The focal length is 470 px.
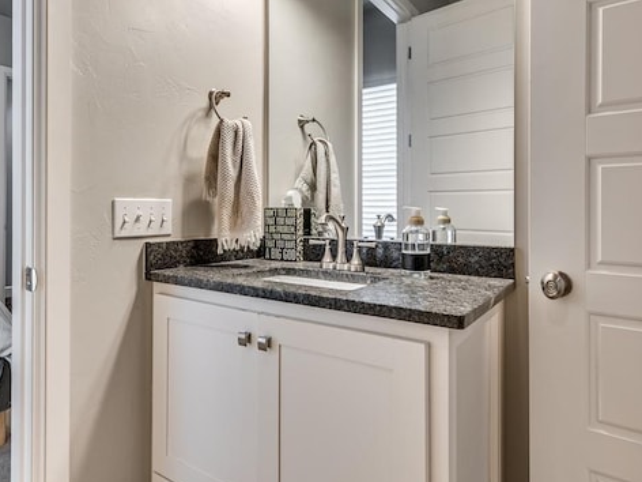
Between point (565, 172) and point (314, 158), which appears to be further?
point (314, 158)

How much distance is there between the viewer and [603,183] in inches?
43.7

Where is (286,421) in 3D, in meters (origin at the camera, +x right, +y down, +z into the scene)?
(-0.08, 0.42, 1.14)

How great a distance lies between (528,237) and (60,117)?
128cm

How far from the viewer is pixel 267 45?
181cm

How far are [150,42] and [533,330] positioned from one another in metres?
1.36

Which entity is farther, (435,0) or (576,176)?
(435,0)

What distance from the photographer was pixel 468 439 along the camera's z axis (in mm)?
1036

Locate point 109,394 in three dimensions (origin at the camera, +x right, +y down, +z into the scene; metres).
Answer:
(-0.62, 0.44, 1.39)

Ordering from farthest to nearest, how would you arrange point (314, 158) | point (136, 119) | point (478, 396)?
1. point (314, 158)
2. point (136, 119)
3. point (478, 396)

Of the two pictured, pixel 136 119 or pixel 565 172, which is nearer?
pixel 565 172

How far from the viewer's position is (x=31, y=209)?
1.20 m

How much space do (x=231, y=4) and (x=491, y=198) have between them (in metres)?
1.13

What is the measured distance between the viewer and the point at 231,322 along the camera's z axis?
124 centimetres

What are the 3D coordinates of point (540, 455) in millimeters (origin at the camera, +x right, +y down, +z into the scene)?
(546, 531, 1225)

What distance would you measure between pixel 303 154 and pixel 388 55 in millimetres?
472

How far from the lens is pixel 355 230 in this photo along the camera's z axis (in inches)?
66.3

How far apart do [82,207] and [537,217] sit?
1.21 metres

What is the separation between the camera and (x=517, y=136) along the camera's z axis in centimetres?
131

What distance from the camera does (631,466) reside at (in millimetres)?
1108

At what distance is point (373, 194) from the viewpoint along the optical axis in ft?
5.41

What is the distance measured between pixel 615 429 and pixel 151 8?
1.67 m

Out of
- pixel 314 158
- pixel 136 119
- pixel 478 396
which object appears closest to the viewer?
pixel 478 396
